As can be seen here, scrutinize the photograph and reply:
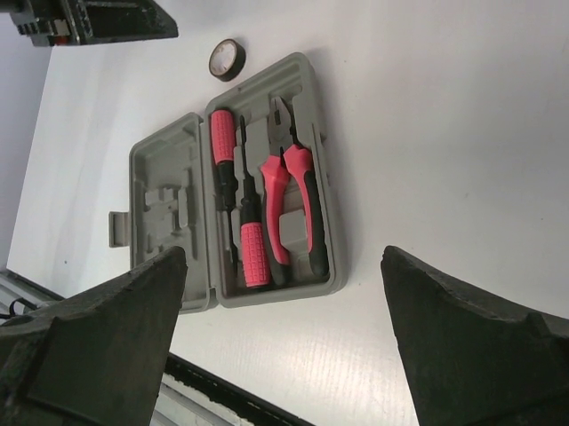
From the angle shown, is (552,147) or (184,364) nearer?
(552,147)

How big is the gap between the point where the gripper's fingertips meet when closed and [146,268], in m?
0.058

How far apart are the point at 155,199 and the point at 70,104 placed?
0.351 metres

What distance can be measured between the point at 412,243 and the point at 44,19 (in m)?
0.282

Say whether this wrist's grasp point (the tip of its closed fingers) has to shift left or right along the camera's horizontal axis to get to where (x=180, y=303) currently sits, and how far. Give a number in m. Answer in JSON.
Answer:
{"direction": "left", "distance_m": 0.041}

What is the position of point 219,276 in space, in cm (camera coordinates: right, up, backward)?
(-5.9, -5.6, -30.3)

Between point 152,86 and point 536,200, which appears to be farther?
point 152,86

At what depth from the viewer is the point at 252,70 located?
351 mm

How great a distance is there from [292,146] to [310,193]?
0.147 feet

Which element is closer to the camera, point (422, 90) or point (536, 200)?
point (536, 200)

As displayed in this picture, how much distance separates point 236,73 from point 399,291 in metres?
0.306

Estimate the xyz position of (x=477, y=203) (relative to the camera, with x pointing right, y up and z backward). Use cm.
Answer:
(12.1, 0.6, -22.0)

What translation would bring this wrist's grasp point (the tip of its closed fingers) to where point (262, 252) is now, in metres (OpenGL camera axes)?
(-0.018, -0.016, -0.137)

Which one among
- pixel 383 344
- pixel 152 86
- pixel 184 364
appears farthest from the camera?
pixel 152 86

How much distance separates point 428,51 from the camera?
0.826 feet

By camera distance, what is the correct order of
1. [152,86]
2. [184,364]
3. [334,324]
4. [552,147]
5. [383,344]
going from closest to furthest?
[552,147] < [383,344] < [334,324] < [184,364] < [152,86]

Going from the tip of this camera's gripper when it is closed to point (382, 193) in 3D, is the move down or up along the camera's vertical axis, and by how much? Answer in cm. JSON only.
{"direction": "up", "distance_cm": 3.1}

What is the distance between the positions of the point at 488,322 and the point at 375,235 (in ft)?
0.601

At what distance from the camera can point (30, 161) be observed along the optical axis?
652 millimetres

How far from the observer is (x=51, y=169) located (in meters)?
0.594

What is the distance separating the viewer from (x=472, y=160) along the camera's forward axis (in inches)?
8.87

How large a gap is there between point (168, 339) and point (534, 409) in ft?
0.359

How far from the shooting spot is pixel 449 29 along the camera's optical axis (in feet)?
0.804

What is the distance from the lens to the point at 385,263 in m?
0.145

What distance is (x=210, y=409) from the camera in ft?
1.048

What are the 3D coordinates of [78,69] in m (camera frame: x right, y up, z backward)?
(-0.357, 0.245, -0.588)

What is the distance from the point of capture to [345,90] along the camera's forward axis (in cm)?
28.7
